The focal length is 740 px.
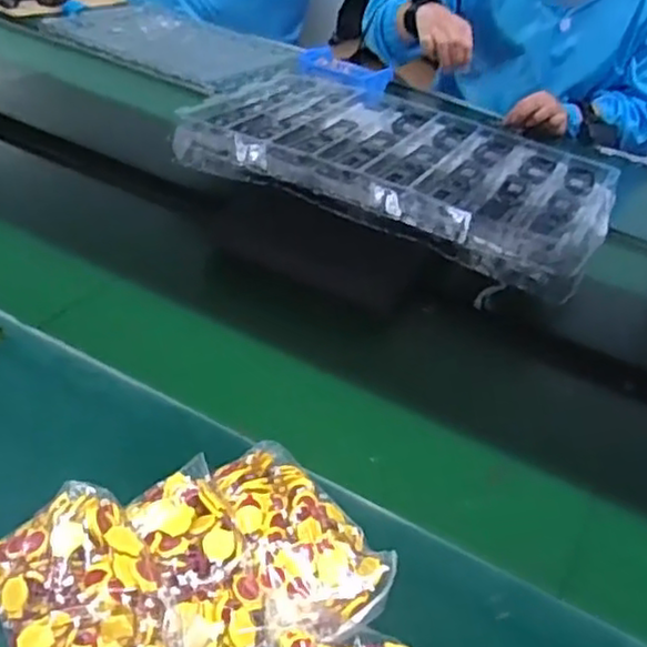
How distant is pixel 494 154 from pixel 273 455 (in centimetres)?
62.7

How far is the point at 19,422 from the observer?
1.860 ft

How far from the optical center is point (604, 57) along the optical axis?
1.356m

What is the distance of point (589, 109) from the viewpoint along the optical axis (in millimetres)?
1353

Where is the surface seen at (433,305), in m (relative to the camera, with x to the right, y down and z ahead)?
(0.117, -0.014, 0.820)

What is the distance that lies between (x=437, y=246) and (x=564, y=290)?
144 mm

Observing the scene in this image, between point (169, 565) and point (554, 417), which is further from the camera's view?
point (554, 417)

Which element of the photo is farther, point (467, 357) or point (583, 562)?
point (467, 357)

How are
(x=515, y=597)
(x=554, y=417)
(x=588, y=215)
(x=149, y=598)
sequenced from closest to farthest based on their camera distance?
1. (x=149, y=598)
2. (x=515, y=597)
3. (x=554, y=417)
4. (x=588, y=215)

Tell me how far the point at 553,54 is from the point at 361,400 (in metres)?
0.938

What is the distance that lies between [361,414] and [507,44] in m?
0.962

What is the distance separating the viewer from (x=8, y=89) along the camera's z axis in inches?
42.41

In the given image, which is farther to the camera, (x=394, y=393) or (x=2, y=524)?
(x=394, y=393)

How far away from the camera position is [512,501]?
585 millimetres

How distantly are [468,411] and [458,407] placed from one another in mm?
10

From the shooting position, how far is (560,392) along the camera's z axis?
0.759 m

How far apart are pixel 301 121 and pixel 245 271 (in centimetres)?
28.4

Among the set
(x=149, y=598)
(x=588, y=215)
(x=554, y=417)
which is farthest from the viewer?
(x=588, y=215)

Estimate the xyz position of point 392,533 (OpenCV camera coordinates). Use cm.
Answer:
(4.8, 15.0, 51.4)

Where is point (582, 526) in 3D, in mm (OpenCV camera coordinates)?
(197, 158, 569)

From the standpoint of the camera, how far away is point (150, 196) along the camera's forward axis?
94.2 cm

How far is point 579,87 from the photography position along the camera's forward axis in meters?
1.402

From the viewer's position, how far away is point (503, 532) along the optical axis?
1.833ft
